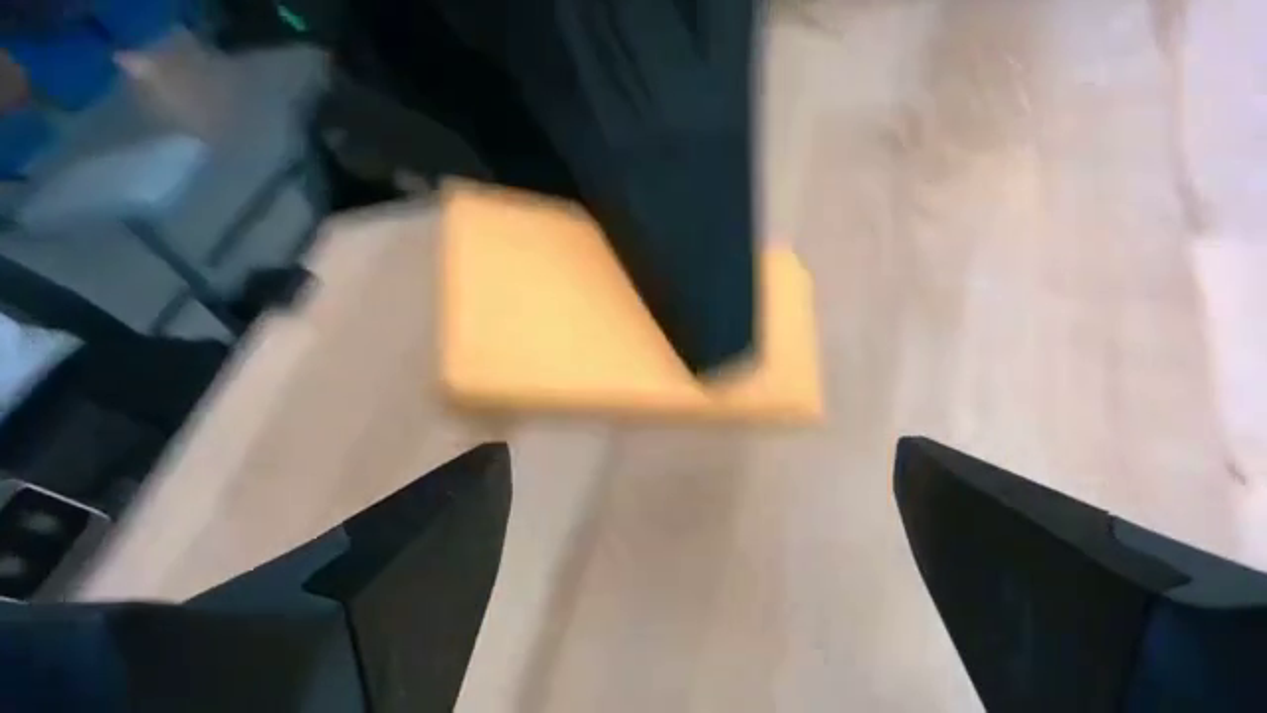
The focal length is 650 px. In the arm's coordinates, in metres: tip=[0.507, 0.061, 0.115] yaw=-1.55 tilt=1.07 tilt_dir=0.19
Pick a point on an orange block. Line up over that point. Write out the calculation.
Orange block: pixel (551, 337)
Where the gripper would land: (698, 467)
Gap right in the image ≈ -0.013 m
Gap up in the image ≈ 0.002 m
Image right, in the arm's axes = (cos(yaw), sin(yaw)) = (cos(-1.55), sin(-1.55)) = (0.021, -1.000)
Image up, in the arm's axes = (-sin(yaw), cos(yaw)) = (1.000, 0.021)
Move = gap right × image right + gap up × image up = -0.013 × (0.021, -1.000) + 0.002 × (1.000, 0.021) = (0.002, 0.013) m
New position = tip + move = (0.507, 0.061) + (0.002, 0.013) = (0.509, 0.074) m
Distance to move = √(0.002² + 0.013²) = 0.013 m
Already lined up (within 0.02 m)? 0.013 < 0.02, so yes
